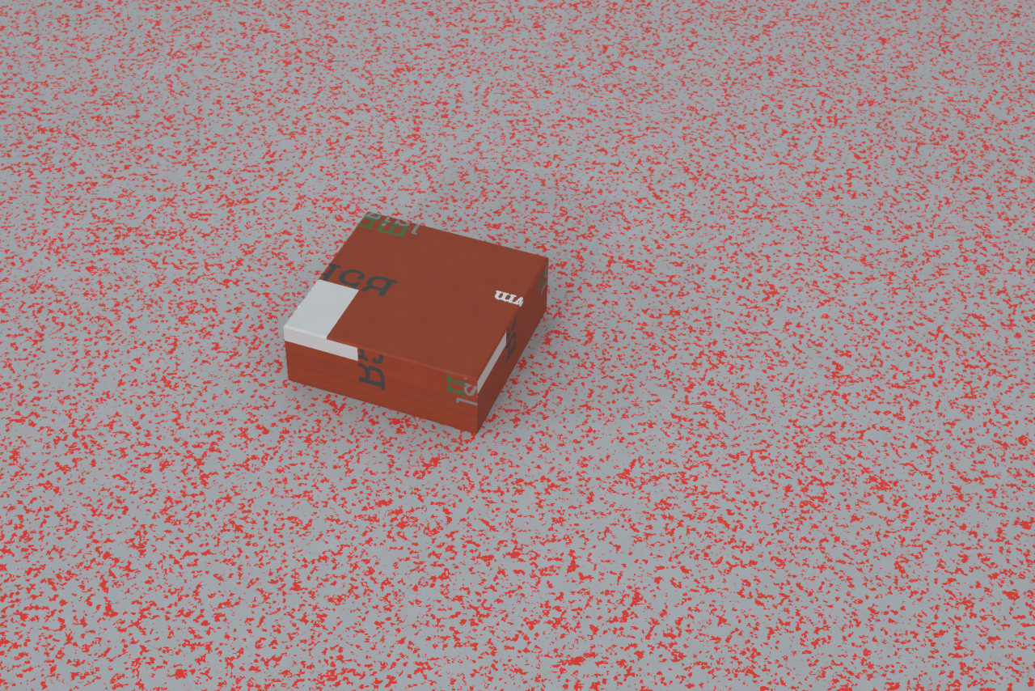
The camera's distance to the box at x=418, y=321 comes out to 25.0 inches.
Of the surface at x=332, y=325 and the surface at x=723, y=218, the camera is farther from the surface at x=723, y=218.
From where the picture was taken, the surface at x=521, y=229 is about 28.5 inches away.
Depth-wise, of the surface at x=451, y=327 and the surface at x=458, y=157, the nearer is the surface at x=451, y=327.
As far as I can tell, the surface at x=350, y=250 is 26.1 inches from the camera.
